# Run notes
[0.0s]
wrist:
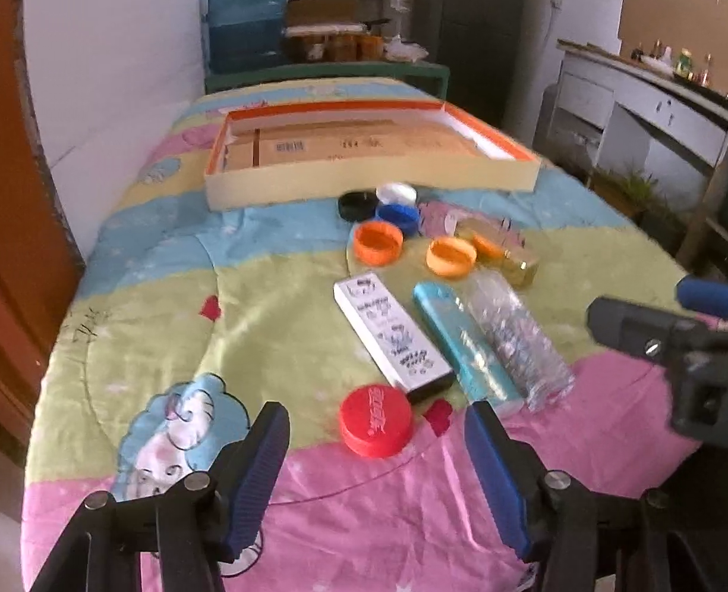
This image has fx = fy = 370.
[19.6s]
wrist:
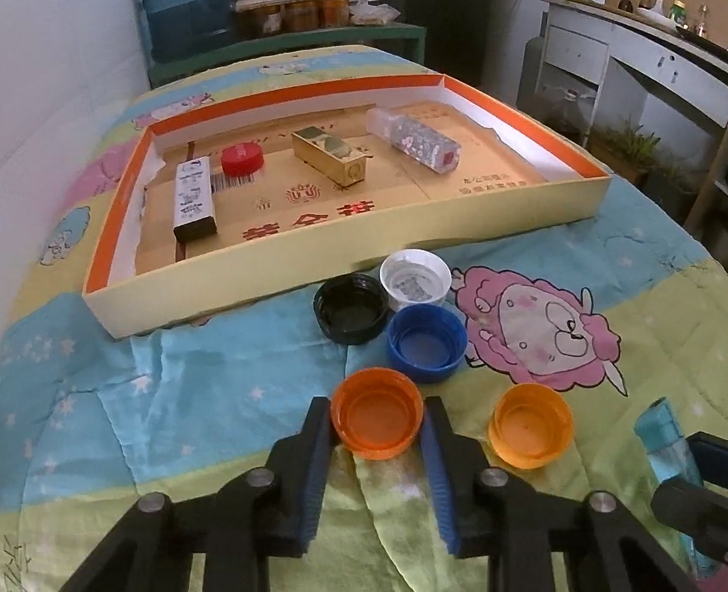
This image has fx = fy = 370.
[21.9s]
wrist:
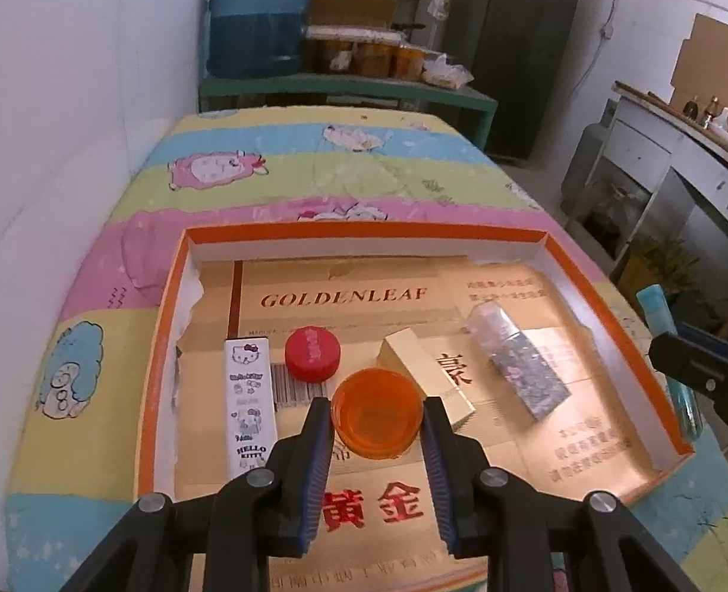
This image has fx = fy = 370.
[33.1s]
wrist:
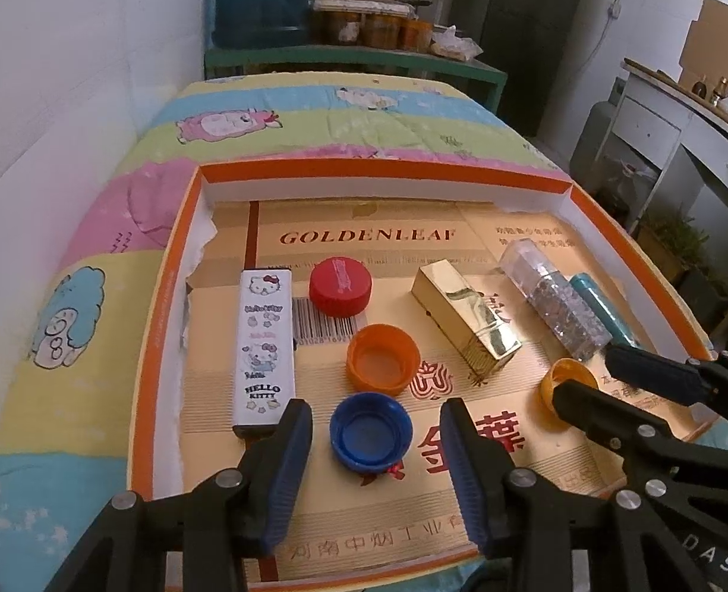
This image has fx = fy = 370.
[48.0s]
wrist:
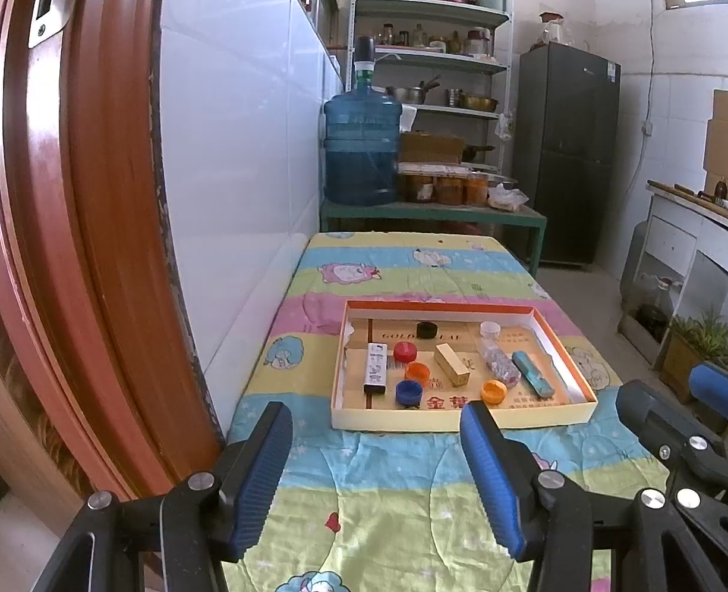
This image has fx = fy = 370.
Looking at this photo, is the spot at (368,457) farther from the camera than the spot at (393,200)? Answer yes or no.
No.

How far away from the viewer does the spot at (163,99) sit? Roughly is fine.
8 inches.

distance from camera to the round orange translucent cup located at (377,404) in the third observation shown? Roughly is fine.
5 inches.

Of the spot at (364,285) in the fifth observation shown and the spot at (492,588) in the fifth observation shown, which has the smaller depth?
The spot at (492,588) in the fifth observation shown.

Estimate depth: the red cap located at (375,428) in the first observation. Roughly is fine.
5 inches.

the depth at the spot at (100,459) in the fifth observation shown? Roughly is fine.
9 inches.

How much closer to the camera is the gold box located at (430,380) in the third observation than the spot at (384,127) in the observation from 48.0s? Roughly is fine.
37 inches.

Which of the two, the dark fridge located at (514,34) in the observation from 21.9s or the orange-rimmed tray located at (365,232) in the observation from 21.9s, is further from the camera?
The dark fridge.

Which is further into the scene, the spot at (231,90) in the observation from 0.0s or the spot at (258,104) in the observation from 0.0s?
The spot at (231,90) in the observation from 0.0s.

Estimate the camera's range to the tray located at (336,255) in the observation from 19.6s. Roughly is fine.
6 inches.

